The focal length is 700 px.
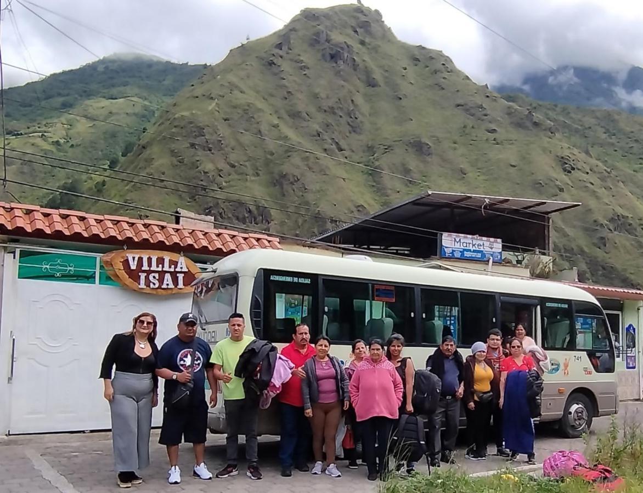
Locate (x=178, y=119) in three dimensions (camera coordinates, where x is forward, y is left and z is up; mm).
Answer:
(76875, 15676, 13938)

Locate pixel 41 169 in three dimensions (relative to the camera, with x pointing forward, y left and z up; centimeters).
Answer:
(6425, 2558, 704)

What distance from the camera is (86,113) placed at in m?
67.8

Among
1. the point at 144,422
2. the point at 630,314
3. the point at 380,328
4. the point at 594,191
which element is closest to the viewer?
the point at 144,422

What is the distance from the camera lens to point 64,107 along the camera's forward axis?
124 feet

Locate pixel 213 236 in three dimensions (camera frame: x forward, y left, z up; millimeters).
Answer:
(12750, 1954, 184)

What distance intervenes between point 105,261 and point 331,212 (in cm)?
5602

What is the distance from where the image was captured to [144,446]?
7.49 meters

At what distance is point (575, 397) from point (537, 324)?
5.02 feet

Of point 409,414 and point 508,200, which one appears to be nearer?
point 409,414

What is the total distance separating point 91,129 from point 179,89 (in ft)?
78.4

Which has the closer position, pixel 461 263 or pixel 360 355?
pixel 360 355

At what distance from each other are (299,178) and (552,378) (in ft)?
206

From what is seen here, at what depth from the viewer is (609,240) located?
233 ft

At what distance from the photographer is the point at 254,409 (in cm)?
802

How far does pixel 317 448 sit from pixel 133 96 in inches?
2003

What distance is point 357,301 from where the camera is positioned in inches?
397

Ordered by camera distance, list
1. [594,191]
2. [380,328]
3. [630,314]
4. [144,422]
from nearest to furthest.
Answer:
[144,422]
[380,328]
[630,314]
[594,191]

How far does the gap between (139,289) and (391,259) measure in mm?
9620

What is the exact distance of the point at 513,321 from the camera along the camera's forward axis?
11977 mm

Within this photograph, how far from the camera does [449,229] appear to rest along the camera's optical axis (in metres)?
28.1

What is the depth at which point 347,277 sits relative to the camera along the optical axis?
10.0 meters

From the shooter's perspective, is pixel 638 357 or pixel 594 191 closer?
pixel 638 357
